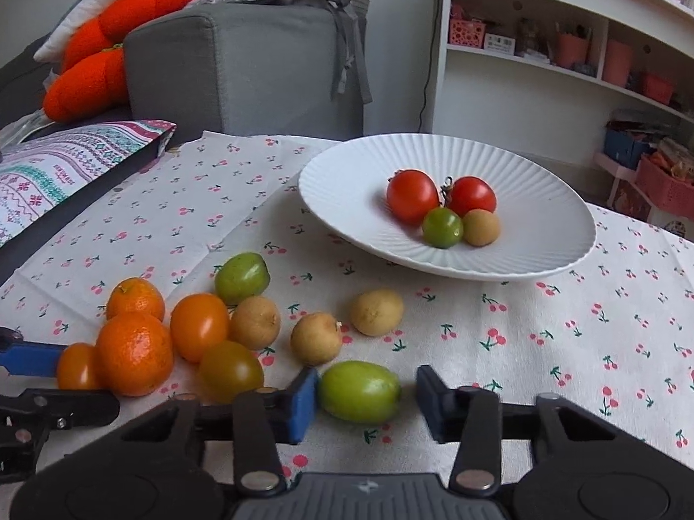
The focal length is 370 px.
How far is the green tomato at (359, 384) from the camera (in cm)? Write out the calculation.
Physical span ≈ 2.4 cm
Endpoints: (353, 422), (364, 362)
Span in pixels = √((364 − 353)² + (422 − 362)²) = 61 px
Distance from the camera = focal length × physical span / span in pixels = 370 × 2.4 / 61 = 14.6 cm
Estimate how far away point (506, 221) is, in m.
0.262
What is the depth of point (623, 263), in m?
0.254
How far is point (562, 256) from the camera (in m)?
0.193
